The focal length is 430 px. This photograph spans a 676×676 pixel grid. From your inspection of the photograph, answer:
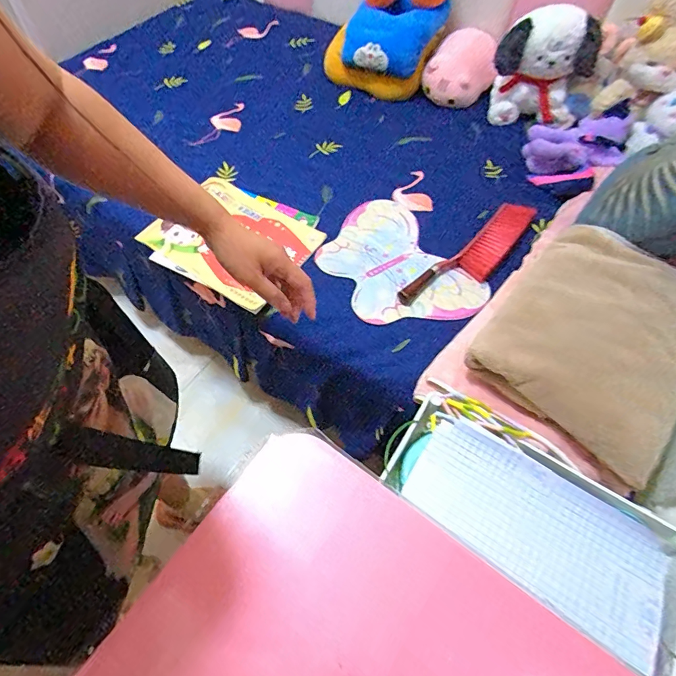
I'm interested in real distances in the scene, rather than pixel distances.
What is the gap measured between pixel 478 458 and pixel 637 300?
15.43 inches

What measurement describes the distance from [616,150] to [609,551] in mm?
922

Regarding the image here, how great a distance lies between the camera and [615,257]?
30.87 inches

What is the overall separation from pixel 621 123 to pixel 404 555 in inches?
45.51

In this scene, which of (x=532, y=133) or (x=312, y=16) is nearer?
(x=532, y=133)

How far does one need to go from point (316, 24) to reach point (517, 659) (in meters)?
1.879

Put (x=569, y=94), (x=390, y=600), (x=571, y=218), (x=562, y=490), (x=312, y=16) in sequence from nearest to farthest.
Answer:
1. (x=390, y=600)
2. (x=562, y=490)
3. (x=571, y=218)
4. (x=569, y=94)
5. (x=312, y=16)

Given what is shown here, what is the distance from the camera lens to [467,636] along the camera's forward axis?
0.421m

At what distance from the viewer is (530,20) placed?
44.12 inches

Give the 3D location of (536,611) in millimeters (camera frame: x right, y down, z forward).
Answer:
(173, 239, 408)

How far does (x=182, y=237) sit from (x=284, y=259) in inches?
23.40

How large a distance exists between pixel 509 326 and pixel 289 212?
594 millimetres

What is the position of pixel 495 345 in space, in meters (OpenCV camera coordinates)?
(0.247, 0.010, 0.701)

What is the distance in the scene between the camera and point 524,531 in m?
0.585

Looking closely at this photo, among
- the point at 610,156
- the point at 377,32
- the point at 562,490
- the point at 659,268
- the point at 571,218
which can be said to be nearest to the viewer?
the point at 562,490

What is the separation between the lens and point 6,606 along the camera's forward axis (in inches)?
15.77

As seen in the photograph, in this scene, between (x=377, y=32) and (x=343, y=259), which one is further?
(x=377, y=32)

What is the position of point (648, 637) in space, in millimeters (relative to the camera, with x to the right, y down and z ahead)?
(338, 326, 517)

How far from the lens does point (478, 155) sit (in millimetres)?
1211

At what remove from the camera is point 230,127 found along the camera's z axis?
125.8 centimetres

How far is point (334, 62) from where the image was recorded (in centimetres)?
139.7

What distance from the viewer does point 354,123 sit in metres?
1.329

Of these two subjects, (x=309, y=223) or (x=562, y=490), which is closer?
(x=562, y=490)
